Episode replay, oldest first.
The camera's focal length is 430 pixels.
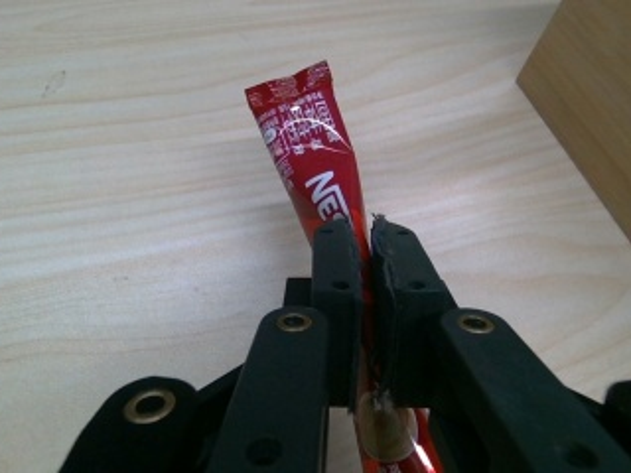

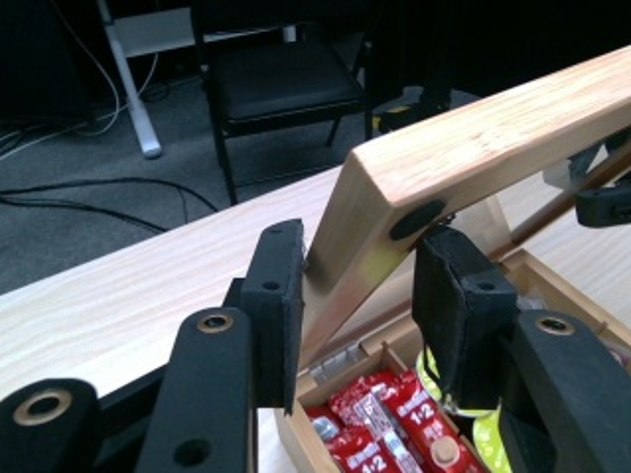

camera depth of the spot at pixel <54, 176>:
162.2cm
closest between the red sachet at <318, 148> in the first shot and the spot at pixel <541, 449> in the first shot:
The spot at pixel <541, 449> in the first shot
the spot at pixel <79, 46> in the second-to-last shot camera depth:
19.4cm
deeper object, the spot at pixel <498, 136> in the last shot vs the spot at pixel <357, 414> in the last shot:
The spot at pixel <357, 414> in the last shot
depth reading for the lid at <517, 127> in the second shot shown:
8.4cm
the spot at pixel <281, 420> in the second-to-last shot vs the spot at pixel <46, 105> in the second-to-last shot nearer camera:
The spot at pixel <281, 420> in the second-to-last shot
